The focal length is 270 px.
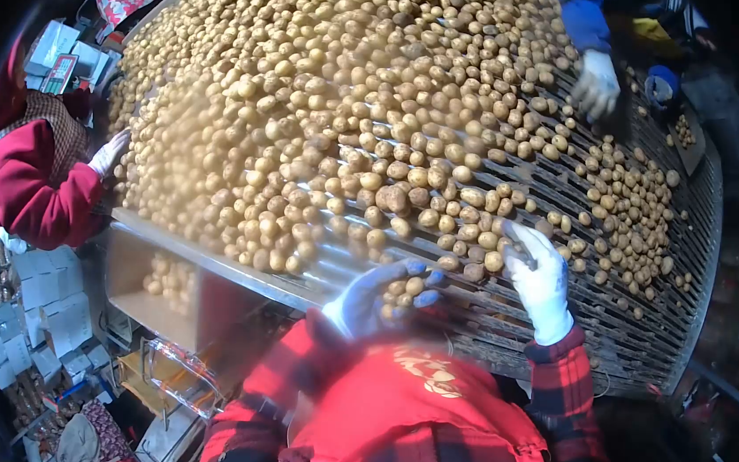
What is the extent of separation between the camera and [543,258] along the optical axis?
281mm

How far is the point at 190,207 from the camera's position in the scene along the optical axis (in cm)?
47.6

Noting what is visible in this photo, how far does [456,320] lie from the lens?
48.8 cm

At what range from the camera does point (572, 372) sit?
0.240 m

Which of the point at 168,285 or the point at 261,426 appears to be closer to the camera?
the point at 261,426

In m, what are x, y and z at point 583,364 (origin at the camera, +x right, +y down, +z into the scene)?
(0.283, 0.163, 0.241)

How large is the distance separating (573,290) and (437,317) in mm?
311

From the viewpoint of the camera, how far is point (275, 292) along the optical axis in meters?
0.444

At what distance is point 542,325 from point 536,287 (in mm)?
50

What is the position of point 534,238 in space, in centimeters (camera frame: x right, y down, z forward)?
(20.9, 0.4, 30.0)

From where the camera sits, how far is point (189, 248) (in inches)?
18.91

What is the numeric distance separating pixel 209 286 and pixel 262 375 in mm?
619

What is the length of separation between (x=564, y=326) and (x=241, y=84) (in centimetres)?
62.7

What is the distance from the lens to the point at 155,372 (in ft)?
2.062

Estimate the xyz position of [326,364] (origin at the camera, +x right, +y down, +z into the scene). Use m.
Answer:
(-0.057, 0.175, 0.326)

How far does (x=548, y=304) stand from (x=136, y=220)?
2.825 feet

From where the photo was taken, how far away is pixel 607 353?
418 millimetres

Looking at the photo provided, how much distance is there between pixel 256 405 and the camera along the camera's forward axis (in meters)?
0.283

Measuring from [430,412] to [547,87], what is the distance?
0.614 metres
